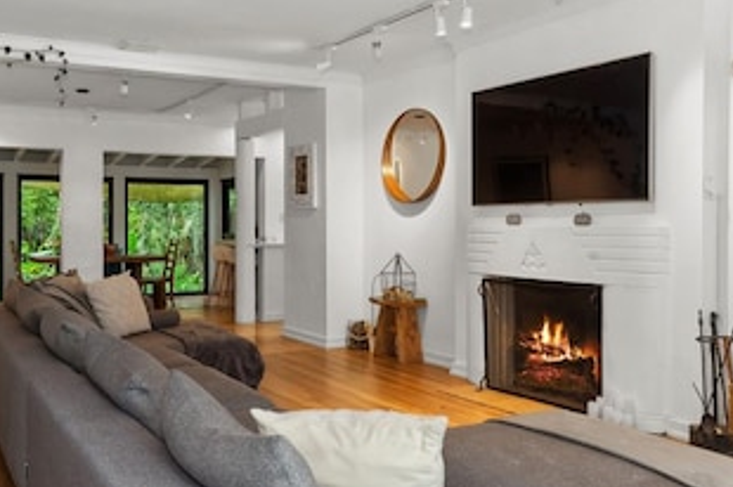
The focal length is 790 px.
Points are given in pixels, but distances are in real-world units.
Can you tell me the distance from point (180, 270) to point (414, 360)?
6.29 m

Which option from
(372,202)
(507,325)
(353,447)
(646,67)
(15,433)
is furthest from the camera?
(372,202)

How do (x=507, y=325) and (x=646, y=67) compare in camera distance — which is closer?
(x=646, y=67)

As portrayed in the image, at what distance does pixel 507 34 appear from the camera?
546cm

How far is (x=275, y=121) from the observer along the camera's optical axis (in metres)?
8.21

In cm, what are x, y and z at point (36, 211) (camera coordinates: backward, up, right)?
(-1055, 44, -456)

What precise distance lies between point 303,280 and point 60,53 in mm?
3079

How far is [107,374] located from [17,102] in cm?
733

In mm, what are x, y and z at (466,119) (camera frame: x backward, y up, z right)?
(-5863, 911, 723)

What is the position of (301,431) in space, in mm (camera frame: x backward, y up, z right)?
(-1783, -423, -150)

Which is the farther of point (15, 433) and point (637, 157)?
point (637, 157)

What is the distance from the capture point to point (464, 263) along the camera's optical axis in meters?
6.03

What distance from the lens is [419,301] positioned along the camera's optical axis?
6.59 meters

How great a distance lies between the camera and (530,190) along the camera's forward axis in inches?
210

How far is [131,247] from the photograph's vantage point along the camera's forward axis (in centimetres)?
1133

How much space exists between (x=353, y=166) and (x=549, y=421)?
465 cm

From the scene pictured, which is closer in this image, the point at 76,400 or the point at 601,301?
the point at 76,400

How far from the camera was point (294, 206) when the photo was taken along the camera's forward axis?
7693 mm

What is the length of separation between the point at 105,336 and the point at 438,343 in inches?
162

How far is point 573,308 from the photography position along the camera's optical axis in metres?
5.14

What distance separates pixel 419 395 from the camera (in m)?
5.41

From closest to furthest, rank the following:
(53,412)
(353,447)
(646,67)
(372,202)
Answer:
(353,447)
(53,412)
(646,67)
(372,202)

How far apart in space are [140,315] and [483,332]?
7.88 ft
